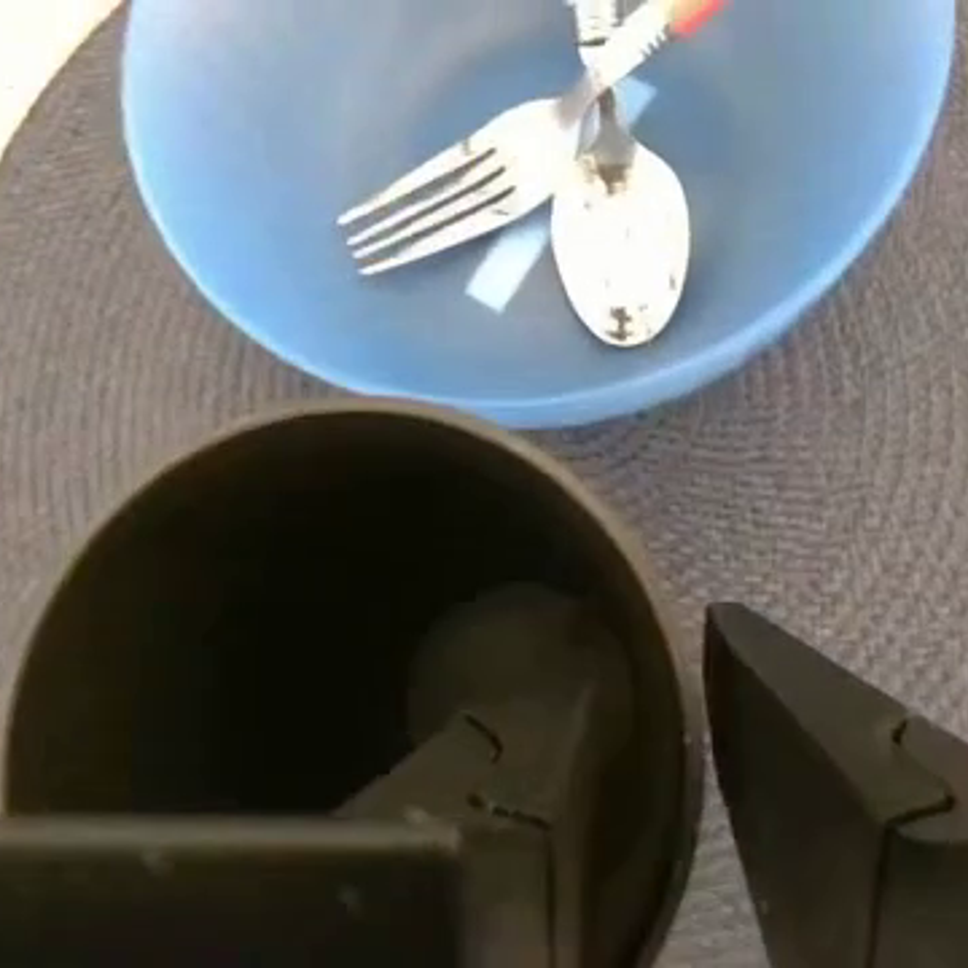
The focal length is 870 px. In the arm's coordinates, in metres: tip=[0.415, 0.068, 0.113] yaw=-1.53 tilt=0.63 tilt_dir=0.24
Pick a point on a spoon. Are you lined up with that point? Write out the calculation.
Spoon: at (619, 205)
Where the gripper would land if it went straight down: (670, 676)
Gap right in the picture: about -0.008 m
Gap up in the picture: about 0.111 m
Picture right, in the arm's axes = (cos(yaw), sin(yaw)) = (cos(-1.53), sin(-1.53)) = (0.041, -0.999)
Picture up, in the arm's axes = (-sin(yaw), cos(yaw)) = (0.999, 0.041)
Move = gap right * picture right + gap up * picture up = -0.008 * (0.041, -0.999) + 0.111 * (0.999, 0.041) = (0.111, 0.013) m
Goal = tip + move = (0.415, 0.068) + (0.111, 0.013) = (0.526, 0.081) m
Length of the move = sqrt(0.111^2 + 0.013^2) = 0.112 m
Lined up (within 0.02 m)? 0.112 >= 0.02, so no
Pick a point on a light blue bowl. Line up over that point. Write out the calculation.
Light blue bowl: at (297, 95)
Where the gripper would land if it went straight down: (670, 676)
Gap right in the picture: about -0.088 m
Gap up in the picture: about 0.143 m
Picture right, in the arm's axes = (cos(yaw), sin(yaw)) = (cos(-1.53), sin(-1.53)) = (0.041, -0.999)
Picture up, in the arm's axes = (-sin(yaw), cos(yaw)) = (0.999, 0.041)
Move = gap right * picture right + gap up * picture up = -0.088 * (0.041, -0.999) + 0.143 * (0.999, 0.041) = (0.139, 0.094) m
Goal = tip + move = (0.415, 0.068) + (0.139, 0.094) = (0.554, 0.162) m
Length of the move = sqrt(0.139^2 + 0.094^2) = 0.168 m
Already lined up (within 0.02 m)? 0.168 >= 0.02, so no
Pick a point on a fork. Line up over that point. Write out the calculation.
Fork: at (488, 178)
Where the gripper would land if it went straight down: (670, 676)
Gap right in the picture: about -0.043 m
Gap up in the picture: about 0.126 m
Picture right, in the arm's axes = (cos(yaw), sin(yaw)) = (cos(-1.53), sin(-1.53)) = (0.041, -0.999)
Picture up, in the arm's axes = (-sin(yaw), cos(yaw)) = (0.999, 0.041)
Move = gap right * picture right + gap up * picture up = -0.043 * (0.041, -0.999) + 0.126 * (0.999, 0.041) = (0.124, 0.048) m
Goal = tip + move = (0.415, 0.068) + (0.124, 0.048) = (0.539, 0.116) m
Length of the move = sqrt(0.124^2 + 0.048^2) = 0.133 m
Already lined up (within 0.02 m)? 0.133 >= 0.02, so no
